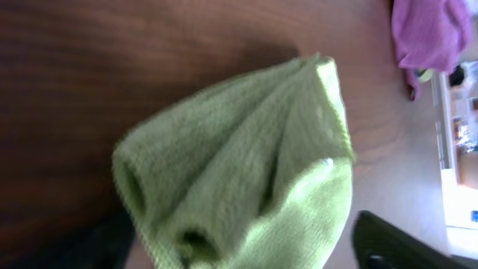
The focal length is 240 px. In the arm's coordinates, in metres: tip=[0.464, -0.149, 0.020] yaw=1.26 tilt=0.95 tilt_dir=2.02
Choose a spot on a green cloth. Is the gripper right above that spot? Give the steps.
Green cloth: at (233, 165)
Spot straight below the gripper: (190, 210)
Offset right in the picture ≈ -0.011 m, after correcting for the viewing angle (in raw pixels, the point is right of the landing spot)
Offset up in the picture ≈ 0.022 m
Picture right, in the arm's axes = (cos(yaw), sin(yaw)) = (cos(1.26), sin(1.26)) = (0.306, 0.952)
Picture up, in the arm's axes = (-sin(yaw), cos(yaw)) = (-0.952, 0.306)
Move = offset right * picture right + offset up * picture up = -0.011 * (0.306, 0.952) + 0.022 * (-0.952, 0.306) = (-0.024, -0.004) m
Goal = tip + move = (0.464, -0.149) + (-0.024, -0.004) = (0.440, -0.153) m
Length of the move = sqrt((-0.024)^2 + (-0.004)^2) = 0.024 m
Lined up (within 0.02 m)? 0.024 >= 0.02, so no
